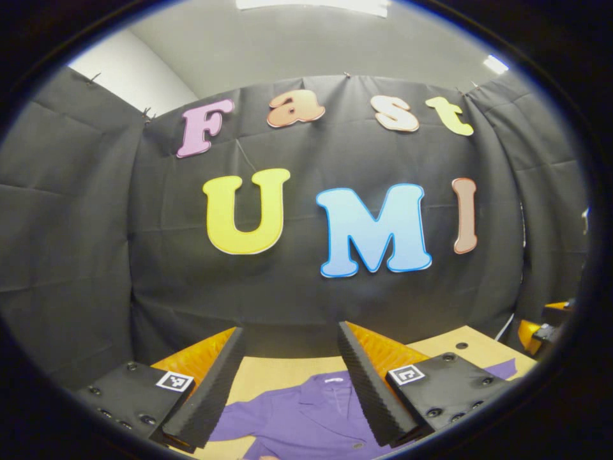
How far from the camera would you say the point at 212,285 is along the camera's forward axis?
2.390 feet

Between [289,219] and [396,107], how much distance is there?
818mm

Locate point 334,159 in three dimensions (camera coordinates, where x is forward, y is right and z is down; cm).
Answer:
(75.3, 11.6, -31.3)

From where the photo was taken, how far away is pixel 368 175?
0.719 meters

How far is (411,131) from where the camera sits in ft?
2.400

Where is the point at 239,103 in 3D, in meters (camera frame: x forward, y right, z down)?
(0.901, -0.351, -0.815)

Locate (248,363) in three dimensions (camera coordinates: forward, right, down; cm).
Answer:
(59.7, -20.6, 58.0)

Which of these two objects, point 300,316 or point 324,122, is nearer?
point 300,316

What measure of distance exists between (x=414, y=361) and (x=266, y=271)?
666mm

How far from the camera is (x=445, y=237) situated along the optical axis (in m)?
0.664

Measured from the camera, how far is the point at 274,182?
78.2cm

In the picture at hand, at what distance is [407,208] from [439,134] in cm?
51.4

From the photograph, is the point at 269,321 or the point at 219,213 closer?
the point at 269,321

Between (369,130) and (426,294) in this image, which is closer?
(426,294)

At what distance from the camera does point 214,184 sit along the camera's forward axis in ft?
2.695

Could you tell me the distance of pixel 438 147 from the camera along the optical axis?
712mm

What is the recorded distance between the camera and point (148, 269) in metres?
0.776

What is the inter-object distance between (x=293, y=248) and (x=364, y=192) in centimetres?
34.5

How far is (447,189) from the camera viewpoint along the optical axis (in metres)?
0.683

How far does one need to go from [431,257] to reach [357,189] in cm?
40.5

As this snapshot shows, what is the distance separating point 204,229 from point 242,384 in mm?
707
